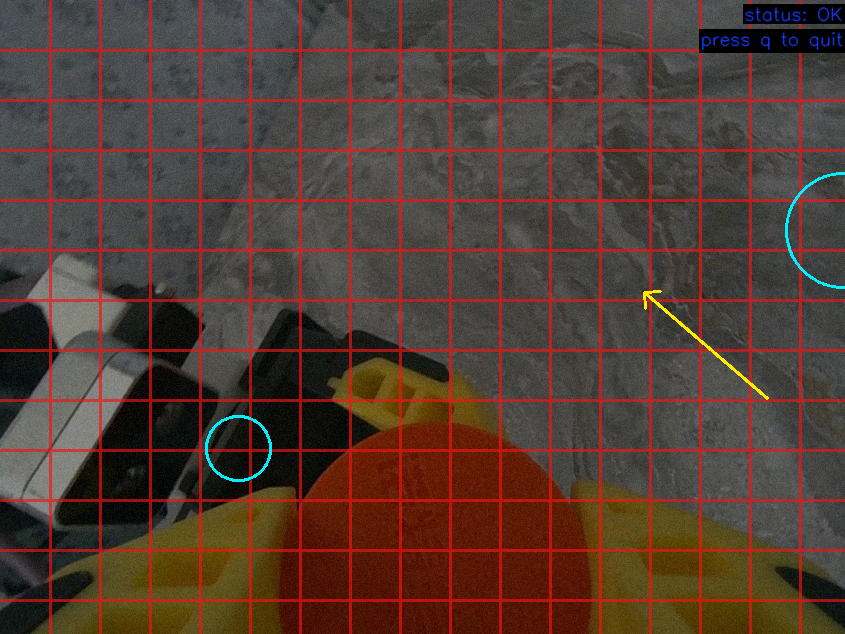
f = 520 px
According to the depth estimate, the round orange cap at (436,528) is 82 millimeters from the camera.
